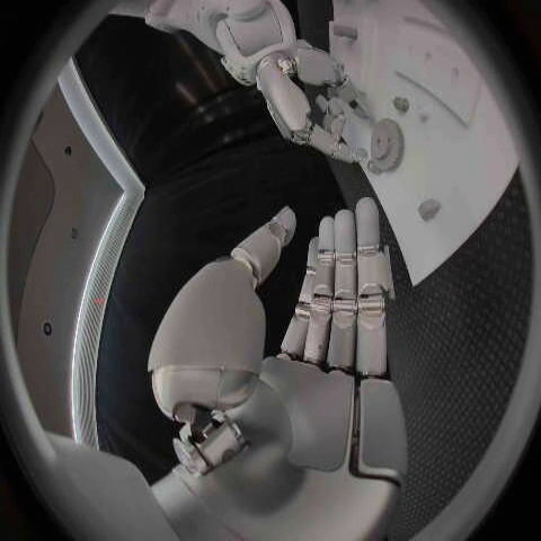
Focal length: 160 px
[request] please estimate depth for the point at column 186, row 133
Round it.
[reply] The depth is 107 cm.
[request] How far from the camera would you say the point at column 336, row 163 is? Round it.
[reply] It's about 42 cm away.
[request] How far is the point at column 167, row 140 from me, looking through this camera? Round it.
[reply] The camera is 103 cm from the point at column 167, row 140.
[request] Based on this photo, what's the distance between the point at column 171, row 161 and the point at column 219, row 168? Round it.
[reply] ~57 cm
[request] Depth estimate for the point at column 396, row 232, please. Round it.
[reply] 20 cm.
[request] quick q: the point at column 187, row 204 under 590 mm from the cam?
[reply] No.
